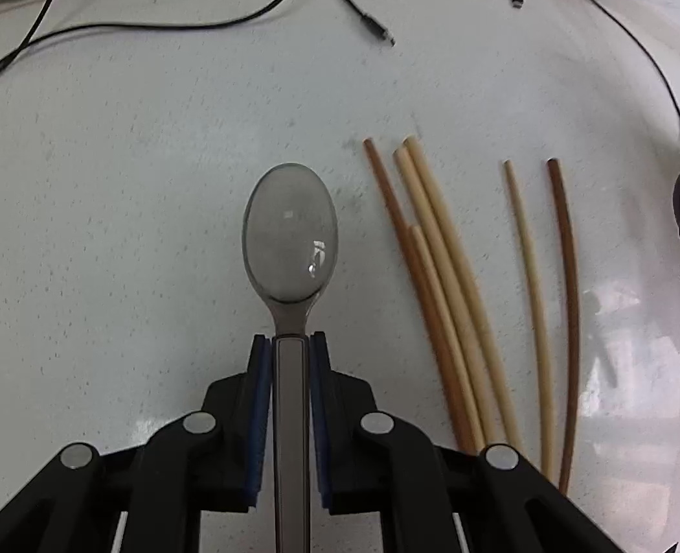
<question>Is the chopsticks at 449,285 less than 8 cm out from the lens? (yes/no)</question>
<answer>no</answer>
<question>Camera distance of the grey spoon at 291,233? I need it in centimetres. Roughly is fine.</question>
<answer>13 cm</answer>
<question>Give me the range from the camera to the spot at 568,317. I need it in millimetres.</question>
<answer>202 mm</answer>
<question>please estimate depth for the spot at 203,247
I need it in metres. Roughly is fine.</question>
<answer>0.17 m</answer>
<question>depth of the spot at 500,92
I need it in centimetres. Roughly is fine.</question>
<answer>23 cm</answer>
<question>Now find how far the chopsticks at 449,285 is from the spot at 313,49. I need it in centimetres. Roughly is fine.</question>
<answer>16 cm</answer>
